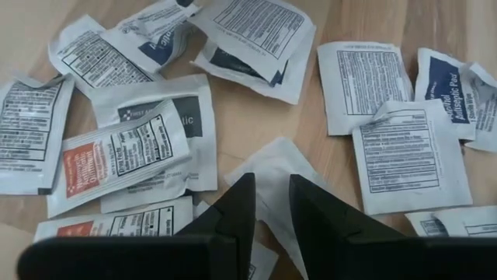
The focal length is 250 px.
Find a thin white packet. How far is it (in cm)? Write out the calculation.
Pixel: (116, 155)
Edge pixels: (56, 179), (183, 129)
Span in pixels = sqrt((183 - 56)^2 + (179 - 129)^2) = 136 px
Physical span: about 5.7 cm
Depth = focal length * physical span / span in pixels = 250 * 5.7 / 136 = 10.5 cm
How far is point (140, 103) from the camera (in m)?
0.112
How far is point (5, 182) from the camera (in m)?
0.105
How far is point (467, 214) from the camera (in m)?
0.108
